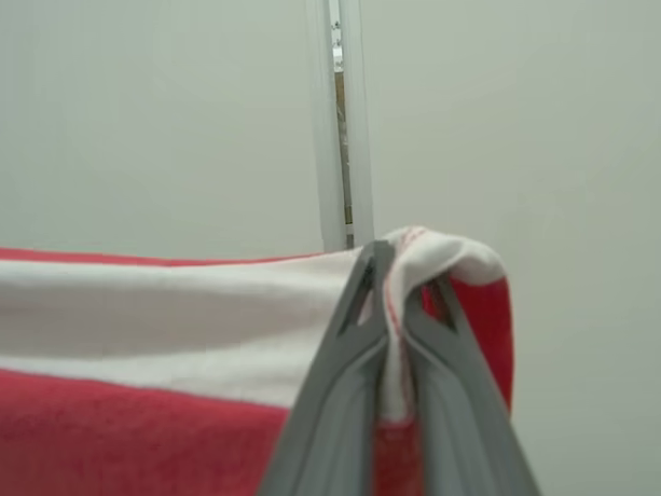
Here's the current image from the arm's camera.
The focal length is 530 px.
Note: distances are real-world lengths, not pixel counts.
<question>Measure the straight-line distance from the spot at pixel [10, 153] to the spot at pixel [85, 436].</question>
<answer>Around 975 millimeters, point to point.</answer>
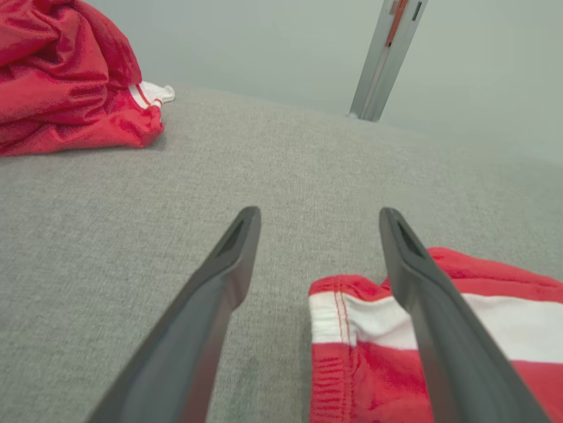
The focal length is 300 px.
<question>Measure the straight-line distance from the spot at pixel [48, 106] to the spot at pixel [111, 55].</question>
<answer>Around 89 millimeters, point to point.</answer>
